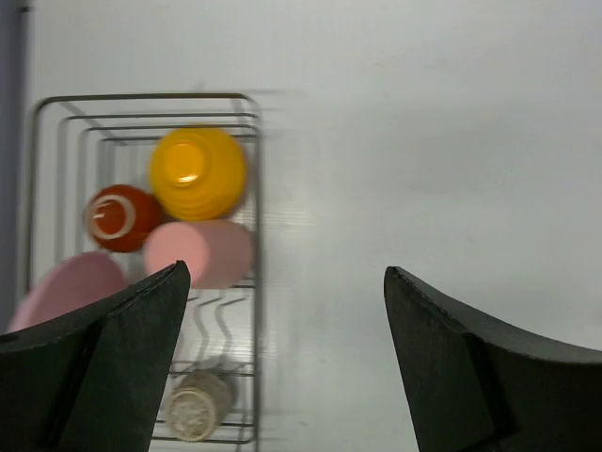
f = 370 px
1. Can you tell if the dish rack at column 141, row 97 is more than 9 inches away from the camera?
yes
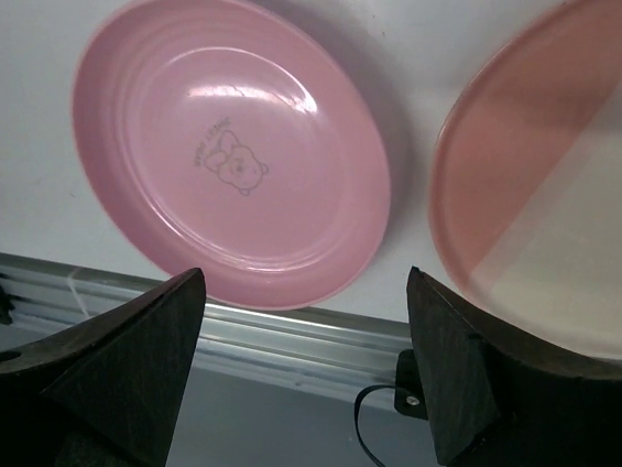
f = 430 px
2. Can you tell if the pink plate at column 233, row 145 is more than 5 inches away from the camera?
yes
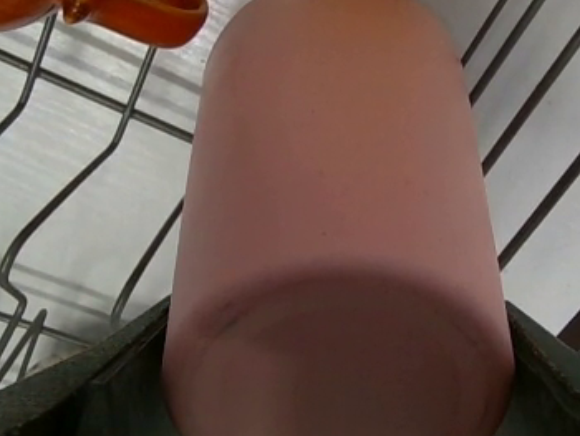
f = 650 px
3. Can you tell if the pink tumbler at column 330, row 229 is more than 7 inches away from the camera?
no
